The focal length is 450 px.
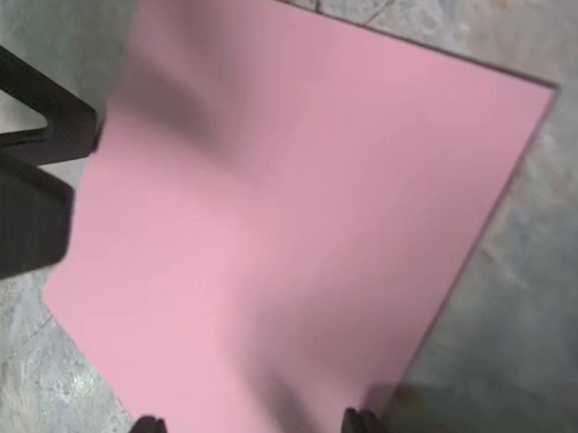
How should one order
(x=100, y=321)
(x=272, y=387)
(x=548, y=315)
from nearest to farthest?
1. (x=548, y=315)
2. (x=272, y=387)
3. (x=100, y=321)

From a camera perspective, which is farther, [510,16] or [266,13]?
[266,13]

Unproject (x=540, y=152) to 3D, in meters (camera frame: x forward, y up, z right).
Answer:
(0.084, 0.011, 0.043)

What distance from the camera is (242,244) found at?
112 mm

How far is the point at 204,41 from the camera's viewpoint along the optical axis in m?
0.121

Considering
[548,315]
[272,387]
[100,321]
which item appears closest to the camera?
[548,315]

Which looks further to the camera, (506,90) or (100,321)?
(100,321)

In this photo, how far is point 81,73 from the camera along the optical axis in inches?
5.83

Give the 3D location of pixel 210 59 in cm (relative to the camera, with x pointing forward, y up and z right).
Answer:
(11.9, 4.0, -2.2)

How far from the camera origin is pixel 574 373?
81 mm

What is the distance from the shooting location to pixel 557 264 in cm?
8.2

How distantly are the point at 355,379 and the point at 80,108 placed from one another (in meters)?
0.110

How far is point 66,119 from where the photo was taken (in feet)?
0.454

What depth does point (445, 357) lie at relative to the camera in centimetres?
9.0

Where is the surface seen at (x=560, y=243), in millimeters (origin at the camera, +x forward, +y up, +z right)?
(82, -4, 46)

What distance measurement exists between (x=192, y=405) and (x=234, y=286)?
33 millimetres

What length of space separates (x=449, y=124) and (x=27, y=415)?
169 millimetres

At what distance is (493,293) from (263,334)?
0.165 feet

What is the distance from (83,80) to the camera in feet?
0.484

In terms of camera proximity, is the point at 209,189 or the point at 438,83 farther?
the point at 209,189

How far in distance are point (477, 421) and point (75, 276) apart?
12.4 cm

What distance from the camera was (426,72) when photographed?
93 mm

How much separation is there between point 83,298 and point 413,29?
123 millimetres
